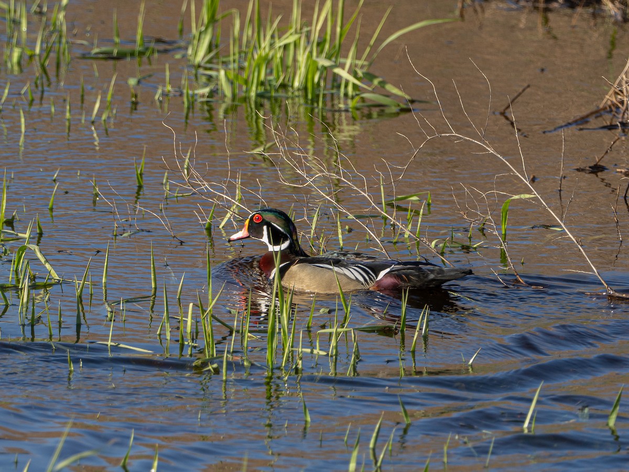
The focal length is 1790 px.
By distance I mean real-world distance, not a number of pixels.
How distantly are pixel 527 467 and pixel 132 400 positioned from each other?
2.38 m

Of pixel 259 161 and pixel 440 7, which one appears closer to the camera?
pixel 259 161

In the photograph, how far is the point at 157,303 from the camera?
1340cm

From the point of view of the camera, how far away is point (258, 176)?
68.3 ft

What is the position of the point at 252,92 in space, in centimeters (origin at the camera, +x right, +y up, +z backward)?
(-91, 211, -2633)

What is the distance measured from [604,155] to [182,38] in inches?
583

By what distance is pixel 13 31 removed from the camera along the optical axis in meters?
31.3

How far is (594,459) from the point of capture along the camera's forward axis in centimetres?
887

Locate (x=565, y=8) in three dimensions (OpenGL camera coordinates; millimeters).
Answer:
(5901, 5346, -42219)

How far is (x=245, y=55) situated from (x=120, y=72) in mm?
2089

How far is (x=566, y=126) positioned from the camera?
25125mm

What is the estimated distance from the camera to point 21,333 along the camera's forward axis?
38.5 ft

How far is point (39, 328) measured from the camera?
12.0m

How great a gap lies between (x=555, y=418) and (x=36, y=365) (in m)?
3.14

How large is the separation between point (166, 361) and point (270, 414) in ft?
4.87

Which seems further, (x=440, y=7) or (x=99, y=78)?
(x=440, y=7)

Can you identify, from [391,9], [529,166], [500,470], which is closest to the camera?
[500,470]

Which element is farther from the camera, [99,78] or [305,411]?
[99,78]

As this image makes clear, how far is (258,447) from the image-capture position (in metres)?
8.98

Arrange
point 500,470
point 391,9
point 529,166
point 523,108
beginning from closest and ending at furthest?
point 500,470
point 529,166
point 523,108
point 391,9

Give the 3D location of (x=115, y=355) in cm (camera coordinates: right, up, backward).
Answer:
(-123, -74, -1110)

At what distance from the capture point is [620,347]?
39.5ft

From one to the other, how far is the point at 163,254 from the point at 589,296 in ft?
12.9
